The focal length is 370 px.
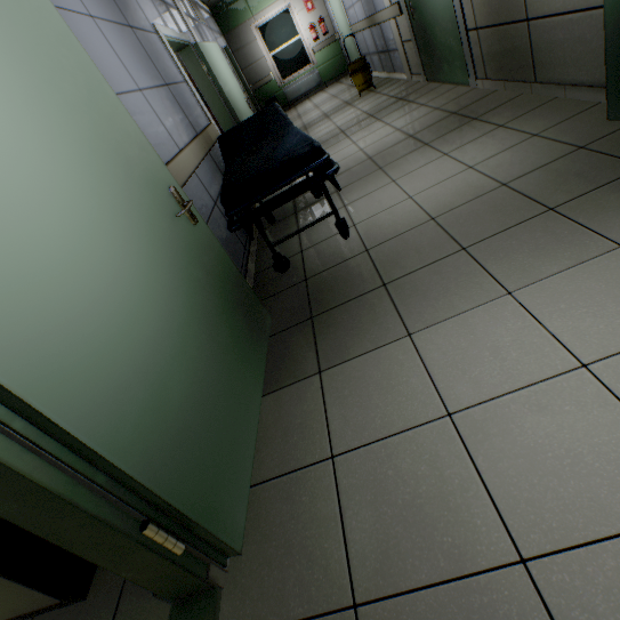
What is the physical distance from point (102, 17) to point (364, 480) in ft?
11.3

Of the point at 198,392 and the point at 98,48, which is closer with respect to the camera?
the point at 198,392

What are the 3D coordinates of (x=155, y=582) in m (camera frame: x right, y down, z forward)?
(-0.53, 0.94, 1.26)

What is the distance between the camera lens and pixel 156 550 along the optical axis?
1147 mm

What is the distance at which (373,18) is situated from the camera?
664cm

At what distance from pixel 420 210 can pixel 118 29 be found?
9.00ft

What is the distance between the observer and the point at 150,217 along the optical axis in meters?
1.60

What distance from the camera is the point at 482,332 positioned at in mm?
1660

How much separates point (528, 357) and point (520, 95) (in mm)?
3285

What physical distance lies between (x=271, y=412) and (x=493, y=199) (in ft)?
6.42

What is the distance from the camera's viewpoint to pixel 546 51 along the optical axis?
9.95 feet

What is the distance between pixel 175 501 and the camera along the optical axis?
1.17m

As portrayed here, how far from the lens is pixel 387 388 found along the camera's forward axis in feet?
5.47

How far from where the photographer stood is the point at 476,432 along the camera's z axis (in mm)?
1345

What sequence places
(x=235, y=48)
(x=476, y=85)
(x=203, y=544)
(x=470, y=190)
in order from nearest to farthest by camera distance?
(x=203, y=544) < (x=470, y=190) < (x=476, y=85) < (x=235, y=48)

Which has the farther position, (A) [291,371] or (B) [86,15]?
(B) [86,15]

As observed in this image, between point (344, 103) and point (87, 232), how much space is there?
796 centimetres

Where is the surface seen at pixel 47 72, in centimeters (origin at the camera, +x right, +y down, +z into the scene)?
(-99, -89, 133)

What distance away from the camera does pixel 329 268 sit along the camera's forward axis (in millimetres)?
2728

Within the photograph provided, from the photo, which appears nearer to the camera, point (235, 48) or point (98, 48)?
point (98, 48)

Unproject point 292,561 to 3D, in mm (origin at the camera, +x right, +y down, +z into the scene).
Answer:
(-62, 881, 1300)

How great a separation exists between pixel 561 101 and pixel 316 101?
8.49 m

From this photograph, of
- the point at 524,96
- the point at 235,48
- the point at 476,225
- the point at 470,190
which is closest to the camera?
the point at 476,225
